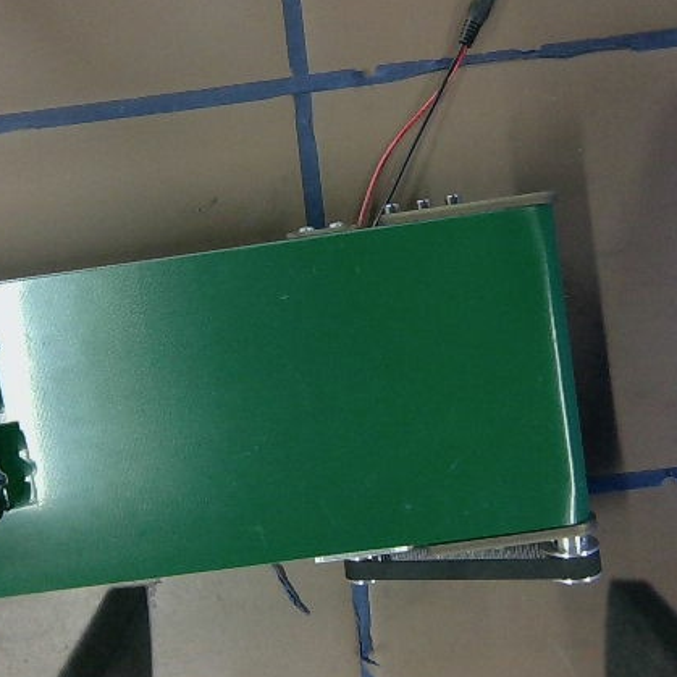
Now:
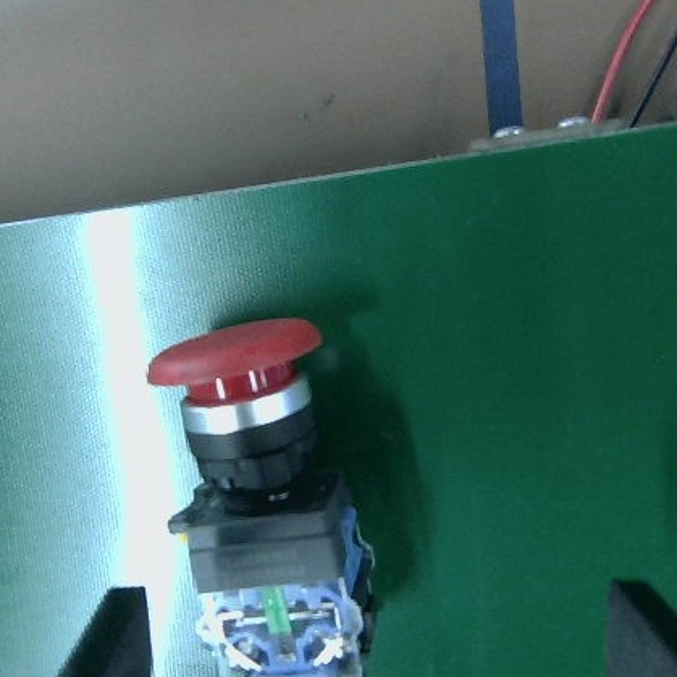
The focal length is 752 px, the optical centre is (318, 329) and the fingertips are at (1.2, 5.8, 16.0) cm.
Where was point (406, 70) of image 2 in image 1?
[258, 185]
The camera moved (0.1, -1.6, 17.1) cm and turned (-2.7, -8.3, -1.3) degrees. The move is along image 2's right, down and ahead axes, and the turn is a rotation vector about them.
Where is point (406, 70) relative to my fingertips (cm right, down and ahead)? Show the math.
In image 1: (258, 185)
Lens distortion: small
With the camera's turn undone = (258, 185) rotated by (2.7, 8.3, 1.3) degrees = (371, 148)
Disparity in y = 148 - 70 = 78 px
Pixels from centre = 148 - 329 = -181 px
Depth = (focal length × move down - pixels from centre × move ahead) / disparity = (752 × (-1.6) - (-181) × 17.1) / 78 = (-1203.2 - (-3095.1)) / 78 = 1891.9 / 78 = 24.3 cm
Right of the camera = (x - centre x) × depth / focal length = (406 - 318) × 24.3 / 752 = 2.8 cm
Down from the camera = (y - centre y) × depth / focal length = (70 - 329) × 24.3 / 752 = -8.4 cm
From the fingertips = (right, down, depth) - fingertips = (2.8, -8.4, 24.3) - (1.2, 5.8, 16.0) = (1.6, -14.2, 8.3) cm
Between the fingers? no
